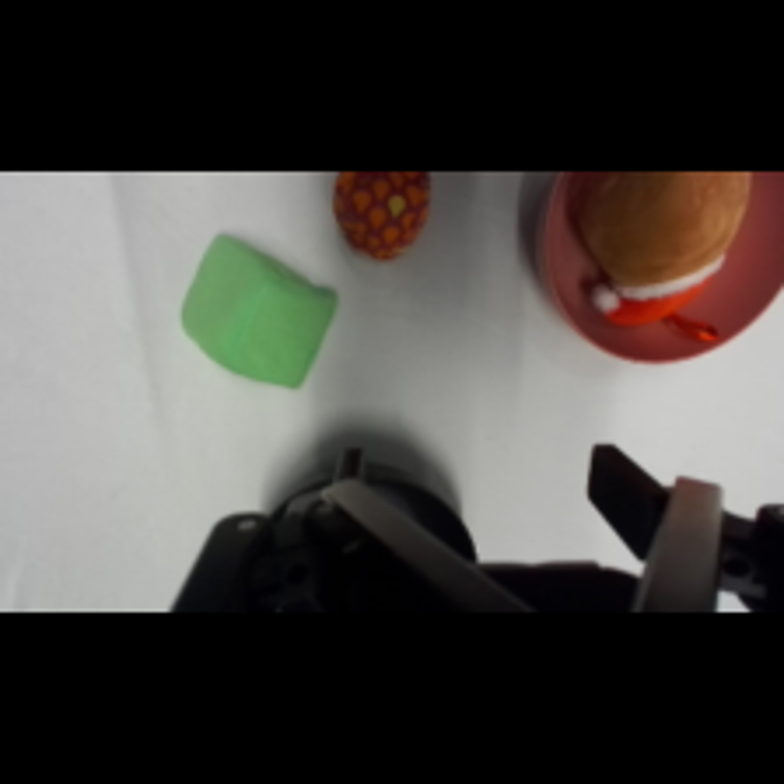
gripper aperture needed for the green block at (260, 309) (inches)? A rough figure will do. About 4in.
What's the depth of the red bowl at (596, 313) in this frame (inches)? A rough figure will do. About 13in.
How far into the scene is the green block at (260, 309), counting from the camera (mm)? About 285mm.
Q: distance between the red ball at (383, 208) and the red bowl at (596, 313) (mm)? About 183mm.
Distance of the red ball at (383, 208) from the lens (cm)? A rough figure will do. About 26cm.
